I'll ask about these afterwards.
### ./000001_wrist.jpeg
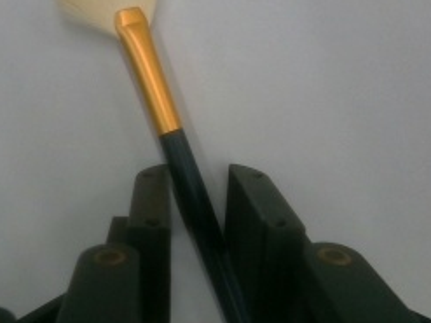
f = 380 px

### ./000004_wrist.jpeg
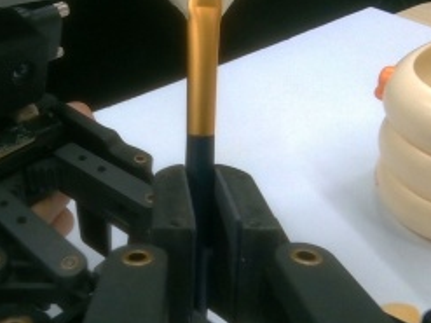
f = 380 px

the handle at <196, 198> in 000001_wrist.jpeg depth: 9.2 cm.
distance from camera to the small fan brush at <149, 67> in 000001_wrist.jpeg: 9.0 cm.
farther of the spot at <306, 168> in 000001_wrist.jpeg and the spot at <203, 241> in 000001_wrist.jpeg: The spot at <306, 168> in 000001_wrist.jpeg.
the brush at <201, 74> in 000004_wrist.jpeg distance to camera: 9.2 cm.
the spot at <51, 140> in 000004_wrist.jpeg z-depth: 15.3 cm.
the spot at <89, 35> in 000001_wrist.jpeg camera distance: 10.6 cm.
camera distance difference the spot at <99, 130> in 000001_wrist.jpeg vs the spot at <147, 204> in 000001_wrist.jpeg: 3.1 cm.
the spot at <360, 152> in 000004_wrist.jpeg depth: 33.0 cm.
